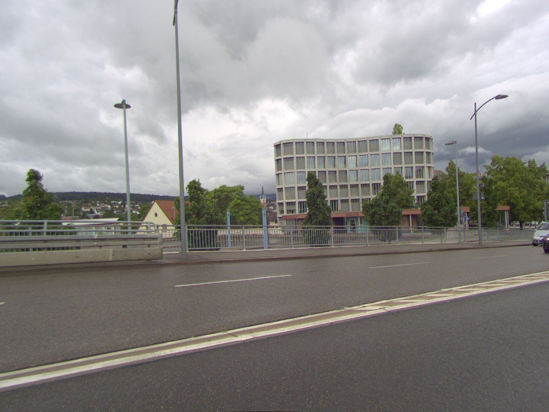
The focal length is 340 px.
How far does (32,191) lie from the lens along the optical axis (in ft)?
36.4

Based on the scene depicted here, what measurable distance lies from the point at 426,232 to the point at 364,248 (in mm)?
8273

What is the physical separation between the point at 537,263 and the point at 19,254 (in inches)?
593

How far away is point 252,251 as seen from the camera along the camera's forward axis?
499 inches

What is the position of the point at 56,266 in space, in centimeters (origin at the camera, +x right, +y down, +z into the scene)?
(-571, 153, 866)

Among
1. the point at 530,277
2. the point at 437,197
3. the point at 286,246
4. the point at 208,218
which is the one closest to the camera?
the point at 530,277

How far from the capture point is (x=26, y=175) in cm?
1106

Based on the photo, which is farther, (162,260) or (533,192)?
(533,192)

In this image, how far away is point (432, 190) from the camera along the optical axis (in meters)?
23.7

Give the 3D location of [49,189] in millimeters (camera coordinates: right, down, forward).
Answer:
(-7789, -536, 11491)

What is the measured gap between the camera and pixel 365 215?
68.0 feet

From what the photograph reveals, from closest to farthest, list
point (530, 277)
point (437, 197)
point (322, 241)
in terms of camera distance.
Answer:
point (530, 277) → point (322, 241) → point (437, 197)

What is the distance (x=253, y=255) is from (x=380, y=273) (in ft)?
15.4

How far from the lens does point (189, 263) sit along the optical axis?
10248 millimetres

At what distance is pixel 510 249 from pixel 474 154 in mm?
6791

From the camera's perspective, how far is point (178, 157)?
36.2 feet

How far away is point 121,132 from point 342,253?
10018 mm

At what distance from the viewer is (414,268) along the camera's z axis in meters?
9.71

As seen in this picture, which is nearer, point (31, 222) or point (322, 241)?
point (31, 222)

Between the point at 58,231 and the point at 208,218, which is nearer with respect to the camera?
the point at 58,231

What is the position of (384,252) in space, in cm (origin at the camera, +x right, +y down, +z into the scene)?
(472, 191, 1467)

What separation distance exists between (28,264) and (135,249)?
2616 millimetres

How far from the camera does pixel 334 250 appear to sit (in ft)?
46.0
